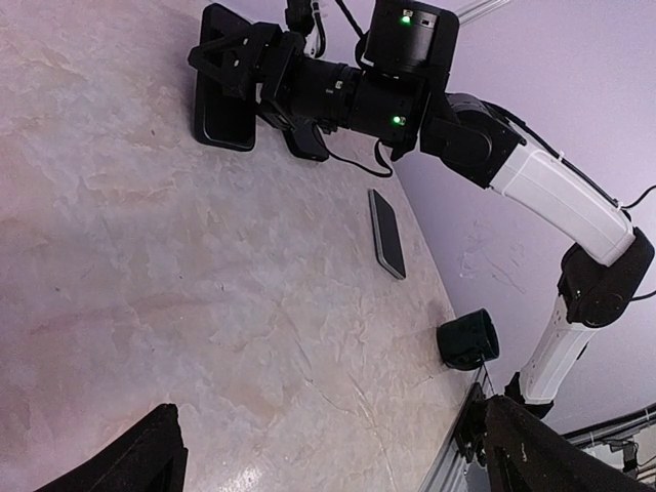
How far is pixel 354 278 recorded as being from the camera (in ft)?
1.43

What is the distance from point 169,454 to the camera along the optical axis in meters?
0.08

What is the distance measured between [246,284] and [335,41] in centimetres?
60.3

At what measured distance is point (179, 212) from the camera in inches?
10.20

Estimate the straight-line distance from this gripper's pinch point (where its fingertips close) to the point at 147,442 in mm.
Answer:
51

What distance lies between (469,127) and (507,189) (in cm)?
7.0

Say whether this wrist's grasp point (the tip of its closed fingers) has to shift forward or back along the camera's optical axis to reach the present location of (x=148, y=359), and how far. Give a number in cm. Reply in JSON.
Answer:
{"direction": "forward", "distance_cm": 10.0}

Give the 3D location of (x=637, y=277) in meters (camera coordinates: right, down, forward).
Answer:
(0.347, 0.034, 0.303)

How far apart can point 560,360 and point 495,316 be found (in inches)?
12.28

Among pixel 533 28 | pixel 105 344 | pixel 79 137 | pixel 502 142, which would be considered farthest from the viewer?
pixel 533 28

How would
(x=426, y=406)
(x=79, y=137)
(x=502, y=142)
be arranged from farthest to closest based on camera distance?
(x=426, y=406) → (x=502, y=142) → (x=79, y=137)

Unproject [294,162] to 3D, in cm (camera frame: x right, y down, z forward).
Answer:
(-4.1, -10.2, 42.8)

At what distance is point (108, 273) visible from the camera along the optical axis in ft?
0.63

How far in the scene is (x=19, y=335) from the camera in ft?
0.44

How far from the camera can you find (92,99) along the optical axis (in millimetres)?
220

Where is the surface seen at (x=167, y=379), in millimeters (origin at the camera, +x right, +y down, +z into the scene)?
(-100, 82, 199)

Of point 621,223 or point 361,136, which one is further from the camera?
point 361,136

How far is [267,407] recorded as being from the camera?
0.827 feet

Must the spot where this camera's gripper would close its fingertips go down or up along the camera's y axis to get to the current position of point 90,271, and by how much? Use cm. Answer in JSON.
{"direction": "up", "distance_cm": 3.6}

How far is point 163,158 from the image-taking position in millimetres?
264

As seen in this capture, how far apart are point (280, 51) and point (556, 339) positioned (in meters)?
0.48

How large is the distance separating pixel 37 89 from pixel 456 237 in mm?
769

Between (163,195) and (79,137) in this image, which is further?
(163,195)

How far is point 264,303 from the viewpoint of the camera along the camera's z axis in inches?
11.67

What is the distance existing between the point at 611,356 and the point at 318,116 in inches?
30.85

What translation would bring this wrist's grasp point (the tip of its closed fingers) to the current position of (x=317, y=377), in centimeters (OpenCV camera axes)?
(-1.2, 6.7, 21.7)

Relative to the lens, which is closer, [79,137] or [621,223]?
[79,137]
